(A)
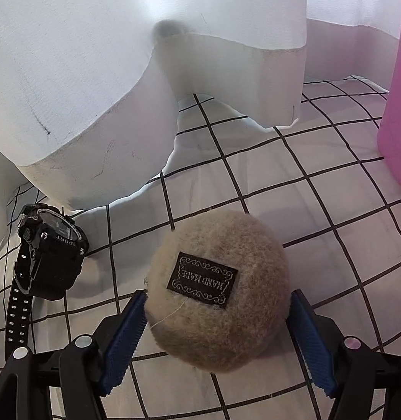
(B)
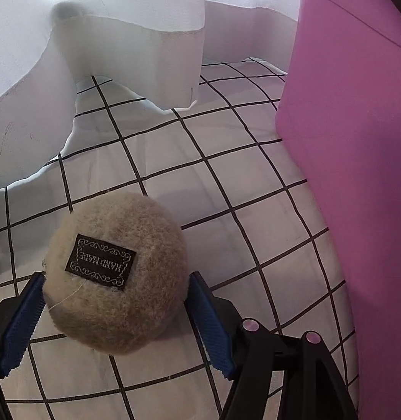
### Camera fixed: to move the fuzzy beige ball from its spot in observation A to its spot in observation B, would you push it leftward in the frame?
Yes.

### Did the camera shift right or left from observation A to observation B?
Right.

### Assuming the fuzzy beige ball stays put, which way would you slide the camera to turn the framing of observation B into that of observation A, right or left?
Left.

